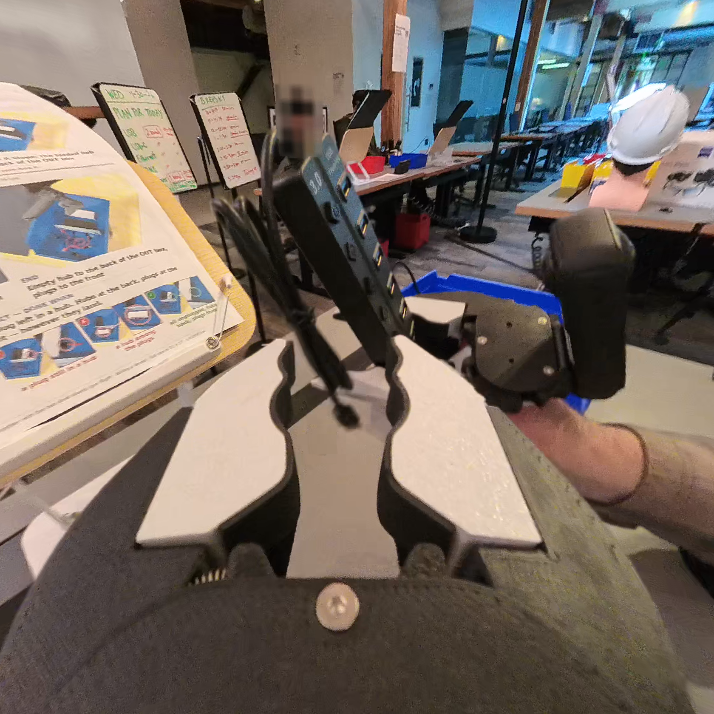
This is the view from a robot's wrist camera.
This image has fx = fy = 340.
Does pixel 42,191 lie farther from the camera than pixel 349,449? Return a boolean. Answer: false
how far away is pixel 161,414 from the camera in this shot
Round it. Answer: approx. 19 inches
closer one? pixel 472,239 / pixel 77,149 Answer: pixel 77,149
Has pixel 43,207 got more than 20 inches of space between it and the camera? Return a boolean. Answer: false
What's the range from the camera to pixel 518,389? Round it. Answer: approx. 8 inches
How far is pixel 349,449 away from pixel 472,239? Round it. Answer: approx. 146 inches
